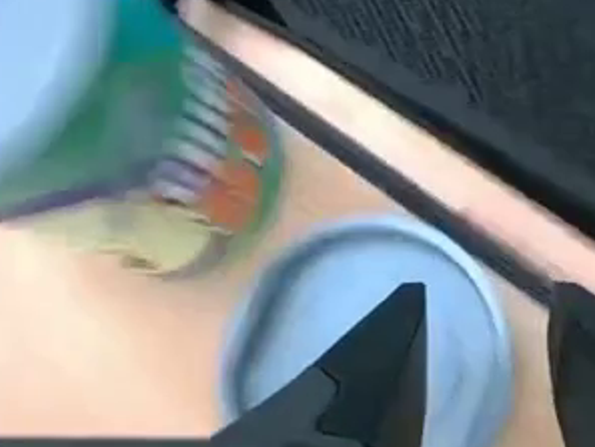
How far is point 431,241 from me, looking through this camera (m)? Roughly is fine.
0.17 meters
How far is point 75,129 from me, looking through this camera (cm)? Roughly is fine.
13 centimeters
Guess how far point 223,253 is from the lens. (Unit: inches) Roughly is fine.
8 inches
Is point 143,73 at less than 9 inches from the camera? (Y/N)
Y
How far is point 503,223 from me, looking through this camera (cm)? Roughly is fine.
17 centimeters
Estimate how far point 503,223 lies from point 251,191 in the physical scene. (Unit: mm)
69 millimeters
